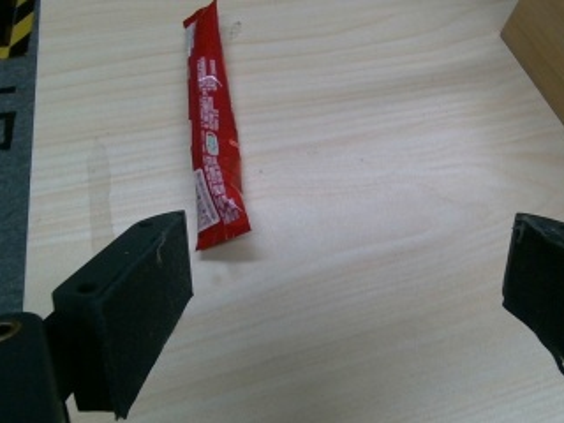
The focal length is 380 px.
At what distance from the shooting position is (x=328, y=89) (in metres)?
0.209

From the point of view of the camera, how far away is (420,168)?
7.25 inches

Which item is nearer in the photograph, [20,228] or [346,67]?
[346,67]

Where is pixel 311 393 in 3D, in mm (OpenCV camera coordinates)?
(11, 68, 141)

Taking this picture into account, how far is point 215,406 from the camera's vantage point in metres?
0.141

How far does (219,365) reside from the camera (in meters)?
0.147

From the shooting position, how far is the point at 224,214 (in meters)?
0.161

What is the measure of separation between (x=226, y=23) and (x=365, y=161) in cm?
12.5

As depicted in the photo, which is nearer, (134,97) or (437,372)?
(437,372)

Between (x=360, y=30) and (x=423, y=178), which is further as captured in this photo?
(x=360, y=30)

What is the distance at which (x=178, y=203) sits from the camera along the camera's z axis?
18.0 cm

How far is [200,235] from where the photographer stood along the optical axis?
0.545 feet

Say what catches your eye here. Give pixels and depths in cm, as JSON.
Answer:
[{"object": "sachet", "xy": [212, 133], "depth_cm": 18.1}]

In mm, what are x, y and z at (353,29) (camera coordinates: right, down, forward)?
(44, -112, 231)

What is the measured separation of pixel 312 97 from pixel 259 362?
0.136m

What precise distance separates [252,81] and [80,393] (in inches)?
7.05

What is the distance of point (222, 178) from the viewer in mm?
168

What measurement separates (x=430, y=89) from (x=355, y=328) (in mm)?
139
